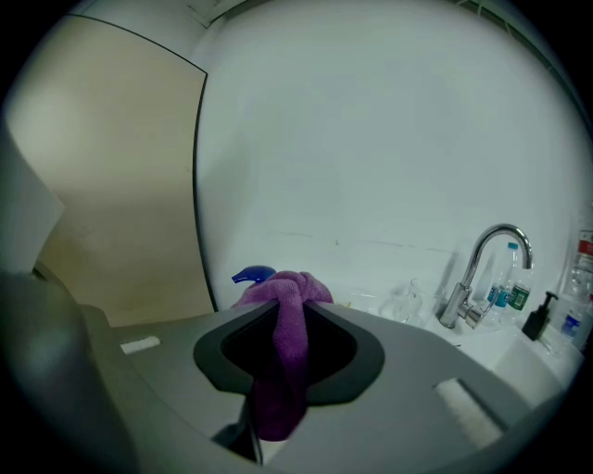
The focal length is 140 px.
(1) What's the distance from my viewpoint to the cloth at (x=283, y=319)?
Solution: 0.096 meters.
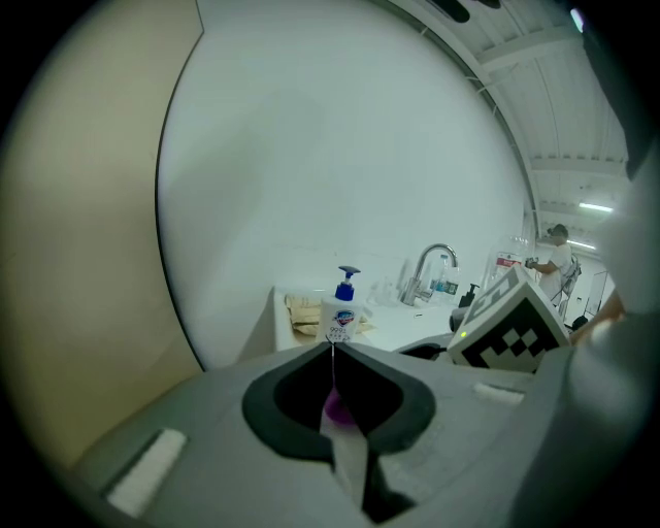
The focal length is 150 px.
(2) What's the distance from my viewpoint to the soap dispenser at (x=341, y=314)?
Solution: 0.250 meters.
